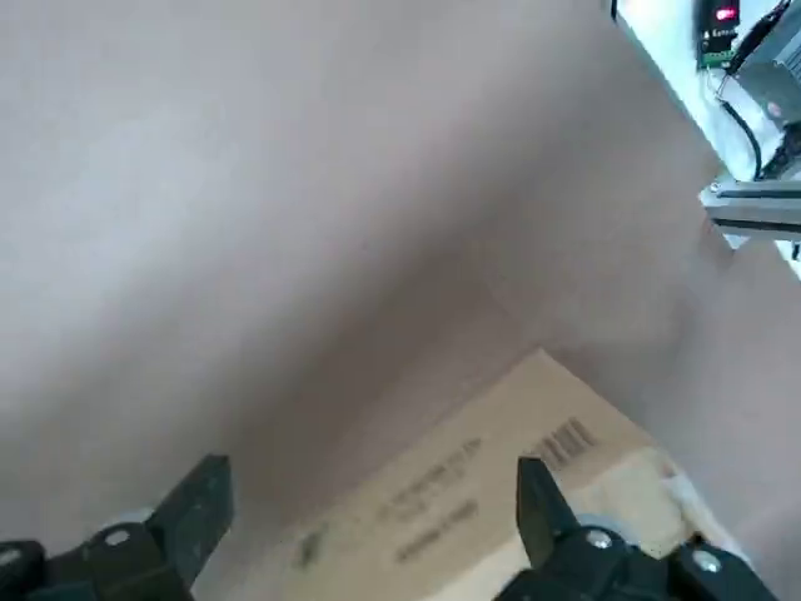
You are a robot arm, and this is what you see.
Input: Figure out the three-component gripper-frame offset to the box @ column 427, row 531. I need it in mm. Return JSON. Positive means right and down and forward.
Output: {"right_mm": 25, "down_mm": 164, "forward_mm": 225}
